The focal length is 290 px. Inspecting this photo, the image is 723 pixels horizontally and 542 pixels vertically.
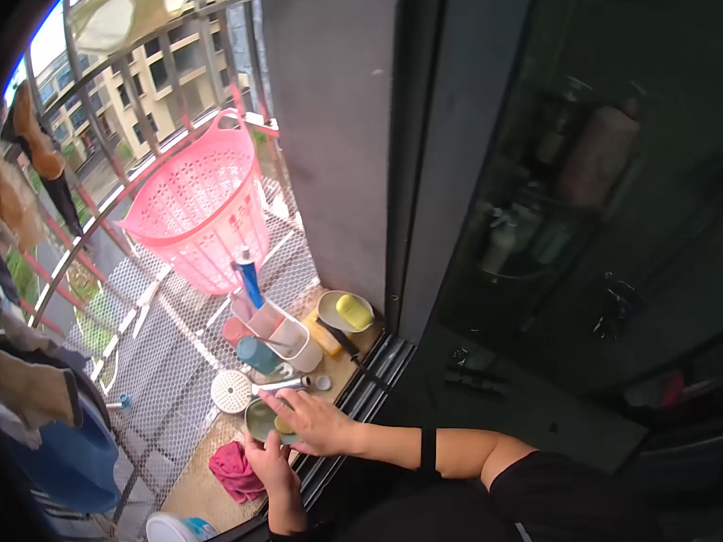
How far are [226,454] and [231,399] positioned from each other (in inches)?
4.90

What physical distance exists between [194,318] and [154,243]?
0.256m

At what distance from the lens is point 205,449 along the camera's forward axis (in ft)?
1.599

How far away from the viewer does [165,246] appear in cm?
49.4

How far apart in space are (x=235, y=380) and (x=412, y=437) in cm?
40.2

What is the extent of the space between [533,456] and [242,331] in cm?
55.8

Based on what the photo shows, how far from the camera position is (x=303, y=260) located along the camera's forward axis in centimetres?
76.3

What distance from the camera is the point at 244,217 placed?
0.584 metres

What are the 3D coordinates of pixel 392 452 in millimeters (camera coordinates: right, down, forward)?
(34, 259, 348)

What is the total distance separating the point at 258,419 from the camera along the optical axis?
0.408 meters

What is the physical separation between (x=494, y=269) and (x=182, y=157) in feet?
3.041

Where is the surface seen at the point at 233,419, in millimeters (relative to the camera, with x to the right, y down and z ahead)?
(-296, 322, 530)

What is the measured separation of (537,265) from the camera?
72.6cm

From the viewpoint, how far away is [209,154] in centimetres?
67.4

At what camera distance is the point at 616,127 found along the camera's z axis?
33.6 cm

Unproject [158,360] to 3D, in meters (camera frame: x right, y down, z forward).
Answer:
(-0.572, 0.238, 0.617)

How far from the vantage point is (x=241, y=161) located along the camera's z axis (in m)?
0.679
